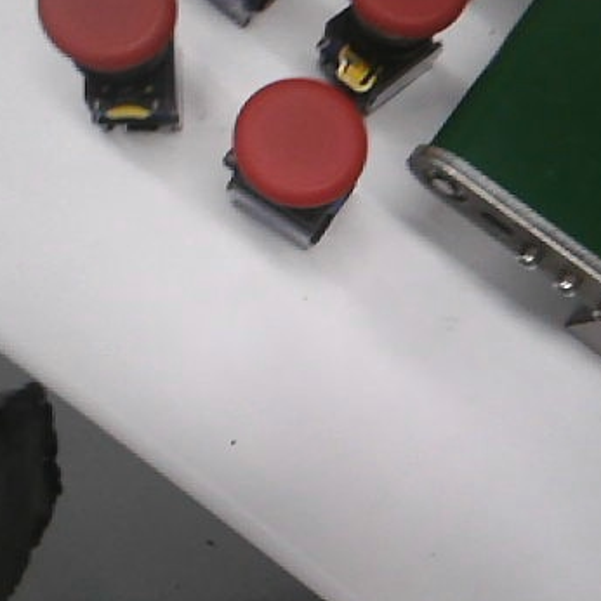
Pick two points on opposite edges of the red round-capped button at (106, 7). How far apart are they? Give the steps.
True size: about 3.7 cm
Edges: (39, 7), (176, 7)
Apparent size = 176 - 39 = 137 px
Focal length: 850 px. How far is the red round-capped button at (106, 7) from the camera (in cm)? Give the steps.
Depth = focal length * true size / apparent size = 850 * 3.7 / 137 = 23.0 cm
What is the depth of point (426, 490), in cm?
29.7
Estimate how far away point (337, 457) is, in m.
0.29
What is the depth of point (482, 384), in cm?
30.6
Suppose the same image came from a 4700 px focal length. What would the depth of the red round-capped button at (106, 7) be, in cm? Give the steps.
Depth = focal length * true size / apparent size = 4700 * 3.7 / 137 = 126.9 cm
